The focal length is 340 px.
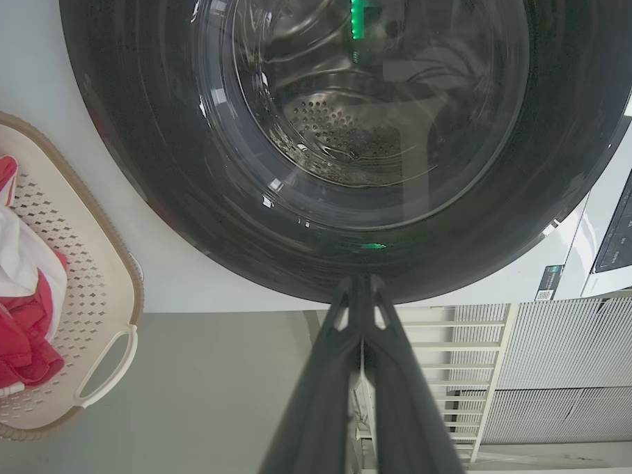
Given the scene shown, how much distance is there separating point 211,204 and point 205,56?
15.7 centimetres

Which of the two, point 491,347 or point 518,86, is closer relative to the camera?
point 518,86

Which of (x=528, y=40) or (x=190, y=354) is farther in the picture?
(x=190, y=354)

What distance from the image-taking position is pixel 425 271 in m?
0.410

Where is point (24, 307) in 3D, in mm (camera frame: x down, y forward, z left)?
(78, 412, 324)

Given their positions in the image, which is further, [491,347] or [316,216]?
[491,347]

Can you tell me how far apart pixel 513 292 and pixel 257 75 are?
0.440m

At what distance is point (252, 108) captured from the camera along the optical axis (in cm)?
39.3

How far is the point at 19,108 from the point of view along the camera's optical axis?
41.0cm

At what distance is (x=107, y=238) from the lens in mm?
473

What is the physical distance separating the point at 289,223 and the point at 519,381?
1906 millimetres

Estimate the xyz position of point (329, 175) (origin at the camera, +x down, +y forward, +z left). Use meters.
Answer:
(-0.077, 0.424, -0.017)

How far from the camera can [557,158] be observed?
1.027ft

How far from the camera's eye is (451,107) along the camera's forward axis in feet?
1.174

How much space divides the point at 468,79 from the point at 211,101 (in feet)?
0.895

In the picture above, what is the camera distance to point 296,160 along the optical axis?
422 millimetres

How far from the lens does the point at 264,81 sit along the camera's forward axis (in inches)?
14.97

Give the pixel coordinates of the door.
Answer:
[145,188]
